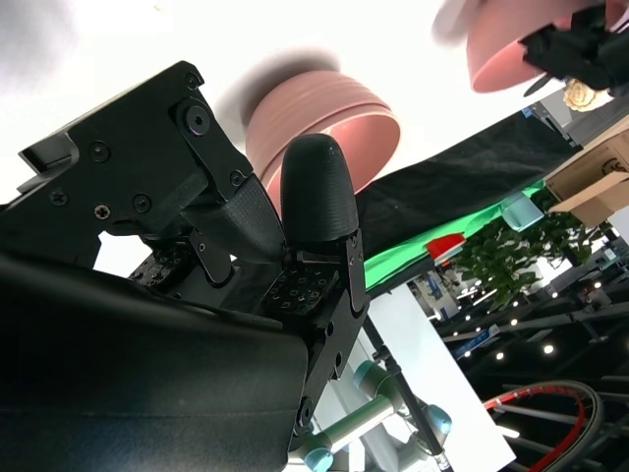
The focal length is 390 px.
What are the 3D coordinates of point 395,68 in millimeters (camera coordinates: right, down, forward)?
(73, -158, 358)

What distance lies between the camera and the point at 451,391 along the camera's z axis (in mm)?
1987

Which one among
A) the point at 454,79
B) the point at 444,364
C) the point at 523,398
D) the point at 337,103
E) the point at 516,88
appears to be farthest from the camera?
the point at 523,398

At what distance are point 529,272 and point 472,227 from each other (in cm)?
298.9

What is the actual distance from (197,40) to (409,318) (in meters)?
1.982

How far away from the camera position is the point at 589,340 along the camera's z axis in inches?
188.81

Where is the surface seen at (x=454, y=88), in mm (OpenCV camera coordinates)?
(169, -185, 474)

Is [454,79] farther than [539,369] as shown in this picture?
No

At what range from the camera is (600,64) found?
0.855ft

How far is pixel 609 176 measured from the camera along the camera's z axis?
1.654 metres

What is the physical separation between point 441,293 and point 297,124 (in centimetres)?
614.5

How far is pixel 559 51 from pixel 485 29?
6.2 centimetres

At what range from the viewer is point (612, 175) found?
1649 millimetres

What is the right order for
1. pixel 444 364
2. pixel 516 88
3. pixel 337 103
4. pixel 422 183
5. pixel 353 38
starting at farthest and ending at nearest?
pixel 444 364 > pixel 422 183 > pixel 516 88 > pixel 353 38 > pixel 337 103

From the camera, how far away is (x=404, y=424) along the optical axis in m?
1.625

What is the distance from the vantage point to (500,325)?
5.521 metres

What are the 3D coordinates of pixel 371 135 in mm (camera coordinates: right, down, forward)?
(48, -90, 339)

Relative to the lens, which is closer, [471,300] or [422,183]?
[422,183]

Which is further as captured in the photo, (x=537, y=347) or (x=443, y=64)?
(x=537, y=347)

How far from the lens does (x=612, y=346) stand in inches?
176.83

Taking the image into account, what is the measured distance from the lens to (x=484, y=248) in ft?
12.211

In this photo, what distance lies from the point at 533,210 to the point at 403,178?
37.4 centimetres

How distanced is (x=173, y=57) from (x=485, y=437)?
228.1 centimetres
